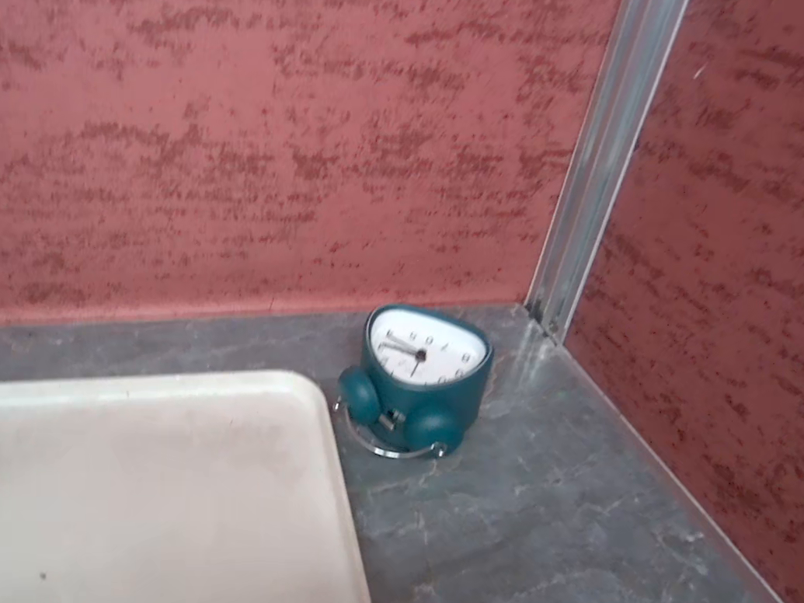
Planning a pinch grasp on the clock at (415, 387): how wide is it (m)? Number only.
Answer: 0.085
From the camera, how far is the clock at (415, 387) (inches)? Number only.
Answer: 12.3
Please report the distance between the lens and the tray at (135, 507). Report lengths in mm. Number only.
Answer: 293
